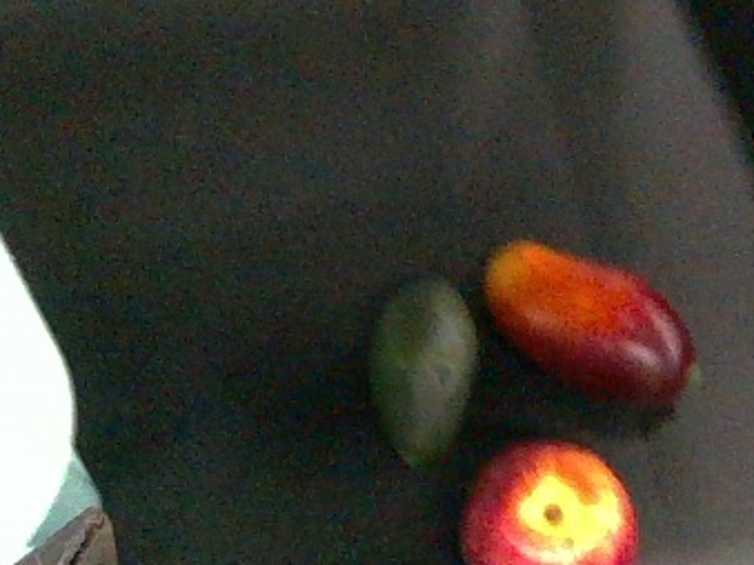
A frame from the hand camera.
Input: After turning the image a quarter turn counterclockwise, would the long red-orange mango at (592, 319) sit below or above the dark green mango at (421, 365)?
Output: above
Input: To keep clear of the long red-orange mango at (592, 319), which way should the gripper head, right or left, from the camera's view?
Output: left
